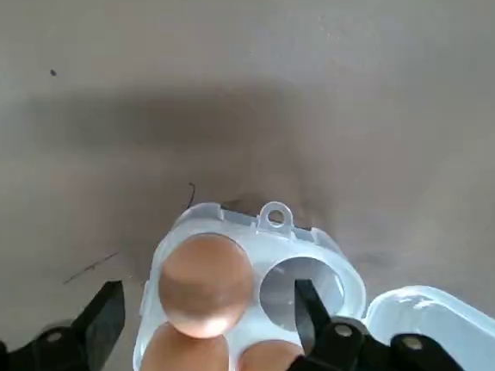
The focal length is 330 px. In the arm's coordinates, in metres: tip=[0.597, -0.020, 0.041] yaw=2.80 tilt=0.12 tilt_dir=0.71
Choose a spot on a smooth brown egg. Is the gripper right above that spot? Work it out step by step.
Smooth brown egg: at (269, 356)
Going straight down, the gripper lands at: (211, 286)
Error right in the picture ~ 0.028 m
Error up in the picture ~ -0.038 m
Picture right, in the arm's axes = (cos(yaw), sin(yaw)) = (cos(2.80), sin(2.80)) = (-0.942, 0.335)
Picture up, in the arm's axes = (-sin(yaw), cos(yaw)) = (-0.335, -0.942)
Move = error right * picture right + error up * picture up = 0.028 * (-0.942, 0.335) + (-0.038) * (-0.335, -0.942) = (-0.014, 0.045) m
Goal = tip + move = (0.597, -0.020) + (-0.014, 0.045) = (0.583, 0.025) m
Distance to move = sqrt((-0.014)**2 + 0.045**2) = 0.047 m
Lined up (within 0.02 m)? 0.047 >= 0.02, so no
